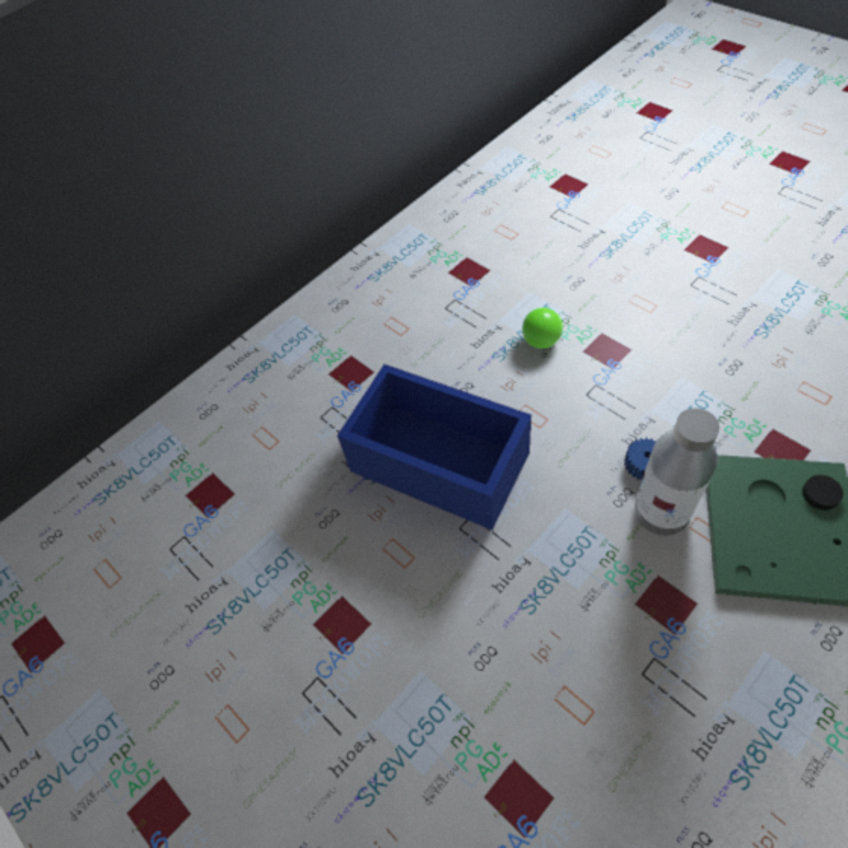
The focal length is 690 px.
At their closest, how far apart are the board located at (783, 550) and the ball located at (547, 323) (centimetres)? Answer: 18
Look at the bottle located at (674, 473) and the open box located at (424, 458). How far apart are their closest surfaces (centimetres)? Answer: 11
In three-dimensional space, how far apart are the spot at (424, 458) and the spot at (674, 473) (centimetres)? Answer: 24
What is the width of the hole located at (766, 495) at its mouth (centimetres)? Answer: 3
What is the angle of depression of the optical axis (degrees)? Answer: 56
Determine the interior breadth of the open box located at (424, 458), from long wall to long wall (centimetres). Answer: 7
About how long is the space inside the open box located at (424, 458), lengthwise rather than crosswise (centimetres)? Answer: 13
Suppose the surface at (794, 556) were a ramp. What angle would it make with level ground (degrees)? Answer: 0
